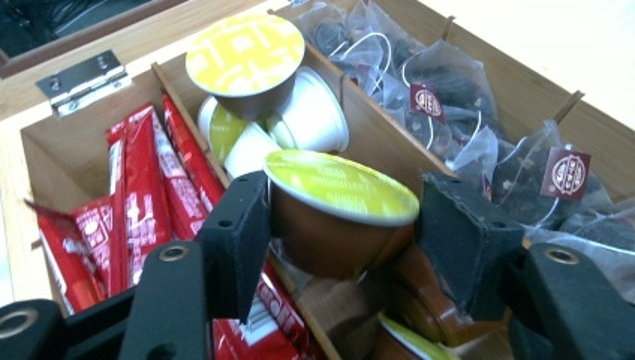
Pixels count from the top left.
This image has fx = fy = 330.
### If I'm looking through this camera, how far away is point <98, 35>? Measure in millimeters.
Approximately 162 mm.

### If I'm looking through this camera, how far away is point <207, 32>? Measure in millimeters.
Approximately 152 mm.

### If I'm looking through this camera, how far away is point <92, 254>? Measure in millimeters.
Approximately 120 mm.

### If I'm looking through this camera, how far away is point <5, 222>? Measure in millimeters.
Approximately 125 mm.

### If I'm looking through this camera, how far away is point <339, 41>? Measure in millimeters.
Approximately 190 mm.

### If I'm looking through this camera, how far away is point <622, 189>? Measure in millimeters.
Approximately 135 mm.

